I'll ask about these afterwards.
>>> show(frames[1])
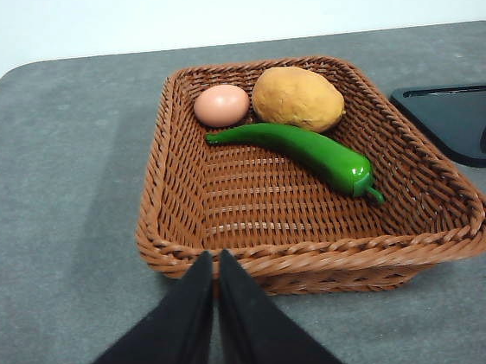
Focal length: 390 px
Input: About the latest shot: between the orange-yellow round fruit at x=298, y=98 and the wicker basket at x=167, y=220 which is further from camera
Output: the orange-yellow round fruit
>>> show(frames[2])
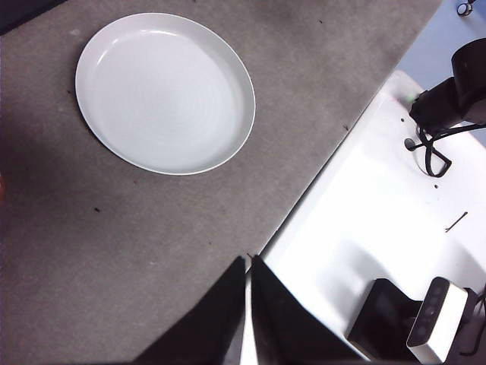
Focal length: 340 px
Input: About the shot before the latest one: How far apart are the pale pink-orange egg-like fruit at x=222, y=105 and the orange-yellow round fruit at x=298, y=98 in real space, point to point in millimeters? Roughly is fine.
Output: 77 mm
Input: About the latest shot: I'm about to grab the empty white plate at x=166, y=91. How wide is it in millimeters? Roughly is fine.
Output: 187 mm
